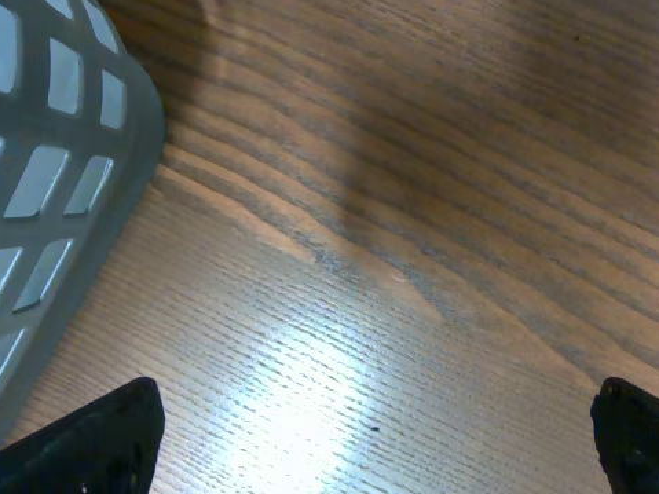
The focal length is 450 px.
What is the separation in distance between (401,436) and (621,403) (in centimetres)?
12.8

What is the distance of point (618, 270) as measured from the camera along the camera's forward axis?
172mm

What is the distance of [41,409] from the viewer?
22.7 cm

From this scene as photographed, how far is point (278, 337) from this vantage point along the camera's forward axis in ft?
0.662

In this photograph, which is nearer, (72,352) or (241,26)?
(241,26)

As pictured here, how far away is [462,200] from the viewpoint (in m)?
0.183

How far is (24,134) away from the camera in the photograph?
4.54 inches

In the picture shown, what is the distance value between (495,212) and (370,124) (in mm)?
64

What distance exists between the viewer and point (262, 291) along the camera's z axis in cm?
20.2

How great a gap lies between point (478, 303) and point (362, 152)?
81mm

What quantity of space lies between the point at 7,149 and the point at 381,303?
135mm

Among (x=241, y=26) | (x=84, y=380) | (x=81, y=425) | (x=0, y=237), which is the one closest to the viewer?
(x=81, y=425)

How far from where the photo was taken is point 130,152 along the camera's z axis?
0.570 feet

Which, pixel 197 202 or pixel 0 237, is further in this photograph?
pixel 197 202

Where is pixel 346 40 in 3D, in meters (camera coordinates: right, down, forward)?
(0.007, -0.087, 0.189)

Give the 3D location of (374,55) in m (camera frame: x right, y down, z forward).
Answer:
(0.019, -0.081, 0.187)

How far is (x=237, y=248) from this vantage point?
0.666 ft

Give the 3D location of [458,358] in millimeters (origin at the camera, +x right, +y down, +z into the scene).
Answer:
(56, 48, 187)

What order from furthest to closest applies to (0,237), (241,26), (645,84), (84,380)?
(84,380) > (241,26) > (645,84) > (0,237)

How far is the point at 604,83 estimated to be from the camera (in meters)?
0.170

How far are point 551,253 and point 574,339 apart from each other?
37 millimetres

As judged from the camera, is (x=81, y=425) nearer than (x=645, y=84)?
Yes

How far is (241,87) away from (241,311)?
0.098m
